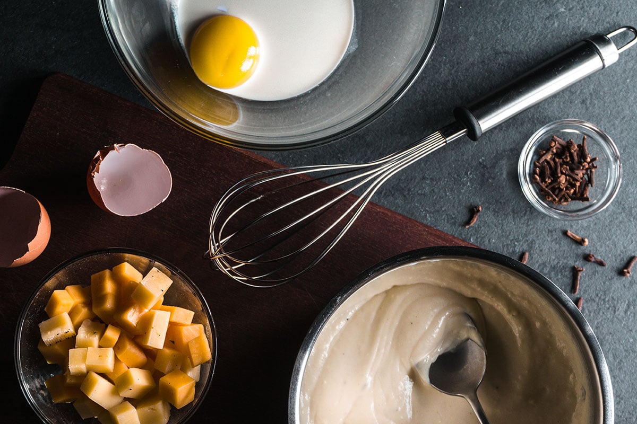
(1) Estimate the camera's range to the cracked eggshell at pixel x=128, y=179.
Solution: 42.5 cm
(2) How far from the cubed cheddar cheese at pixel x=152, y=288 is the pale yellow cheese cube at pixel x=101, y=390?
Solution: 5.3 cm
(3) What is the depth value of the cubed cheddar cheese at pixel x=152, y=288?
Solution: 41.2 cm
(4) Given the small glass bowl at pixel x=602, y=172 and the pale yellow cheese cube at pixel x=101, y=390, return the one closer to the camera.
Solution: the pale yellow cheese cube
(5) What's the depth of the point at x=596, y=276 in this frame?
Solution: 45.9 cm
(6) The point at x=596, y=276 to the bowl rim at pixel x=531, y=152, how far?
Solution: 7.5 cm
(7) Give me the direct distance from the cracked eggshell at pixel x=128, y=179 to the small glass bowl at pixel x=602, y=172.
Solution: 25.2 cm
